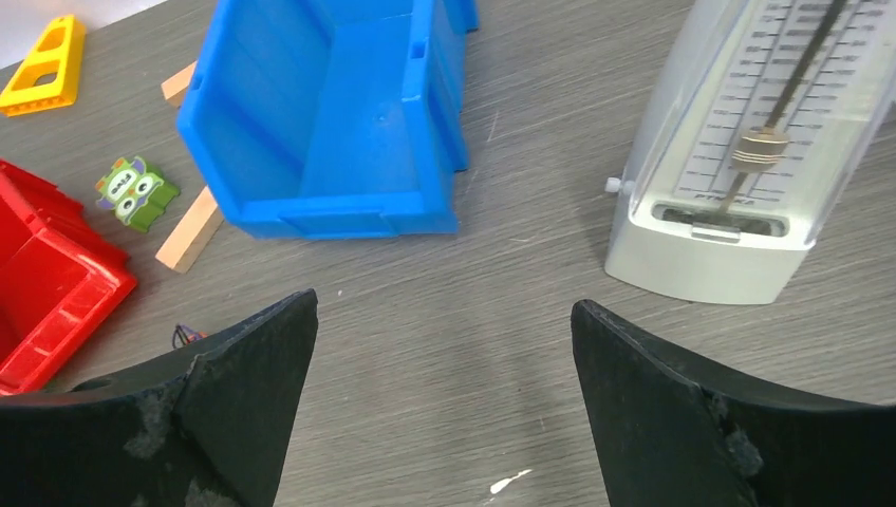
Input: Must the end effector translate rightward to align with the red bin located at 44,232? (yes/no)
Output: No
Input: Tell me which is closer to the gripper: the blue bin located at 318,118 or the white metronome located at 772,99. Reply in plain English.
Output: The white metronome is nearer.
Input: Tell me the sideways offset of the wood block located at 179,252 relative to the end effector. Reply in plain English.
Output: My estimate is 21.2 centimetres to the left.
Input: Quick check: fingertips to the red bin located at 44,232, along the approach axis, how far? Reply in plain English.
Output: I'd say 12.9 centimetres.
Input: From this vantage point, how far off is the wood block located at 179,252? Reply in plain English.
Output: Maybe 35.9 centimetres.
